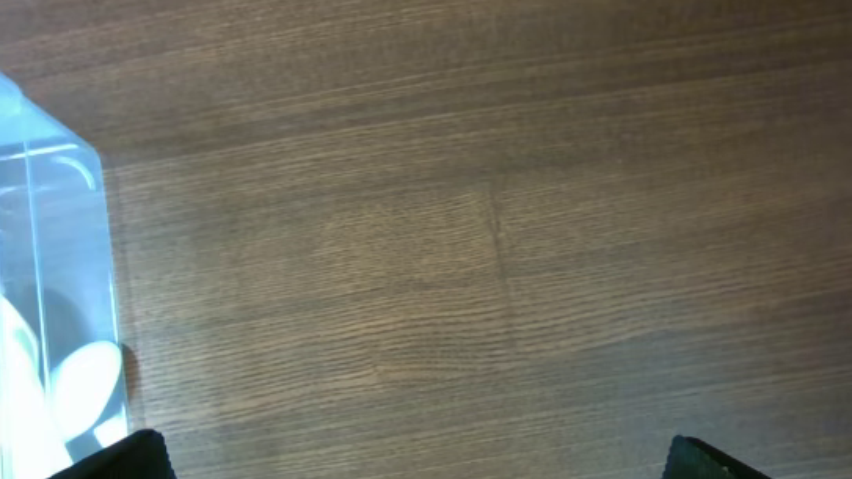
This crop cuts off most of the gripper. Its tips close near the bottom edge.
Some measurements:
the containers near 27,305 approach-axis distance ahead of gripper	167 mm
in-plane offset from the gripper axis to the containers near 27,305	left: 211 mm, then down: 59 mm
